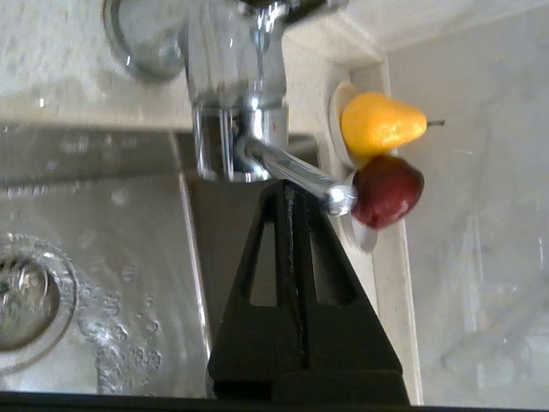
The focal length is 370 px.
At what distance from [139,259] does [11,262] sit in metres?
0.140

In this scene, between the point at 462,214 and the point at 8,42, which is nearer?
the point at 8,42

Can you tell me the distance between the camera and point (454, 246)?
48.7 centimetres

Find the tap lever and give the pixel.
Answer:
[301, 174]

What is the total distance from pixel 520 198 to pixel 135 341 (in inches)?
18.81

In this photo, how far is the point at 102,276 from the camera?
389mm

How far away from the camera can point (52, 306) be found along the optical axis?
34.6 cm

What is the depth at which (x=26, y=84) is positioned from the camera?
14.1 centimetres

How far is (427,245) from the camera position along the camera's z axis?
19.74 inches

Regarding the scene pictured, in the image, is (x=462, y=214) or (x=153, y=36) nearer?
(x=153, y=36)

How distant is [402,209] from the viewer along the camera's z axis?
438 mm

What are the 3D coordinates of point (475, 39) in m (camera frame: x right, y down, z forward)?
(0.236, -0.196, 0.453)

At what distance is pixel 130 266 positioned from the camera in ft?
1.386

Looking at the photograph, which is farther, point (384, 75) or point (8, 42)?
point (384, 75)

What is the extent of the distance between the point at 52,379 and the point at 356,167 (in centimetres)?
39.5

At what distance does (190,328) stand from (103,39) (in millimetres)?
402

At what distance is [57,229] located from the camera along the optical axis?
35.3 centimetres

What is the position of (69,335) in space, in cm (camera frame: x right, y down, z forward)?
(-20.5, 13.0, 35.4)
